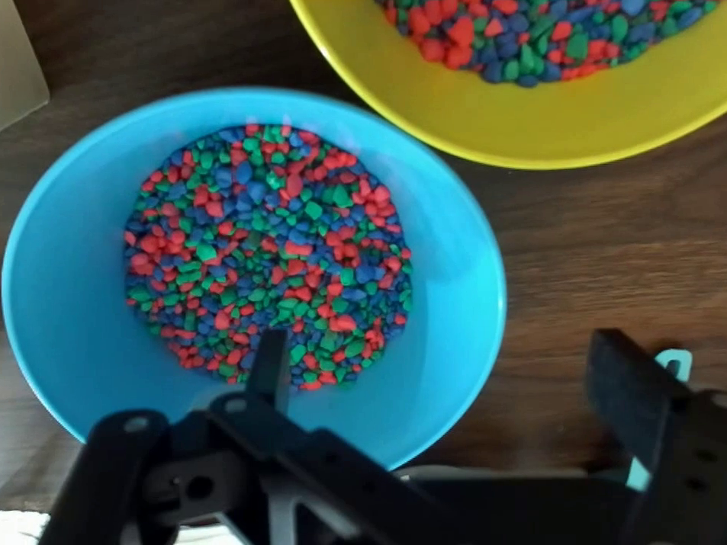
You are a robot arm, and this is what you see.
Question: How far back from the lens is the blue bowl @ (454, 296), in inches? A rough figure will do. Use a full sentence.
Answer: From the viewpoint of this photo, the blue bowl @ (454, 296) is 9 in away.

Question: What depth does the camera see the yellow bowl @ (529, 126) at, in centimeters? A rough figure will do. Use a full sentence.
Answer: The estimated depth of the yellow bowl @ (529, 126) from the camera is 18 cm.

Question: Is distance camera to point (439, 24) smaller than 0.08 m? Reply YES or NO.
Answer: NO

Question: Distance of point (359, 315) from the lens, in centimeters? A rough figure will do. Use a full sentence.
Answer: The depth of point (359, 315) is 25 cm.

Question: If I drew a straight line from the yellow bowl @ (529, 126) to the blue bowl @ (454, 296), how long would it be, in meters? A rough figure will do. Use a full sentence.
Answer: Taking depth into account, the yellow bowl @ (529, 126) and the blue bowl @ (454, 296) are 0.07 m apart.

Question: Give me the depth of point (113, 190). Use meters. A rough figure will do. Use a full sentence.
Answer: The distance from the camera to point (113, 190) is 0.20 m.

